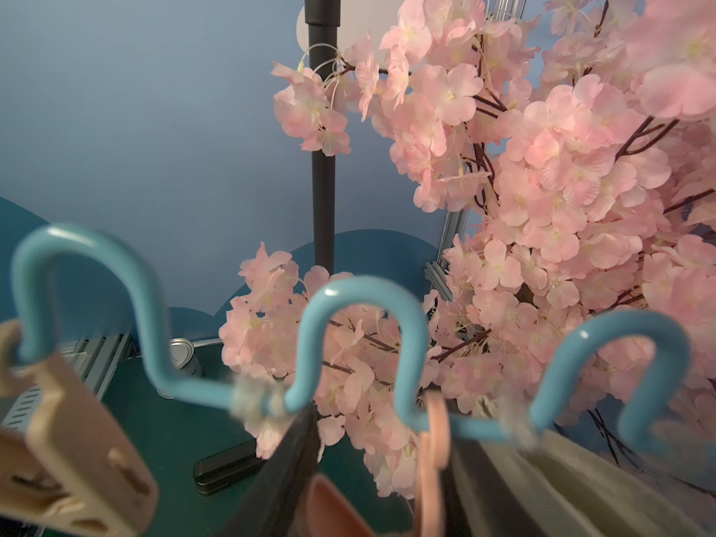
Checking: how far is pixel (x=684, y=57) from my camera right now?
10.2 cm.

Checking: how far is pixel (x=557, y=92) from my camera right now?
21.0 cm.

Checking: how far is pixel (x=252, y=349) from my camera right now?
23.2 cm.

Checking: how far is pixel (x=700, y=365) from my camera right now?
18.9 cm.

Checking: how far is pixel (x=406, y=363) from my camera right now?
7.5 cm.

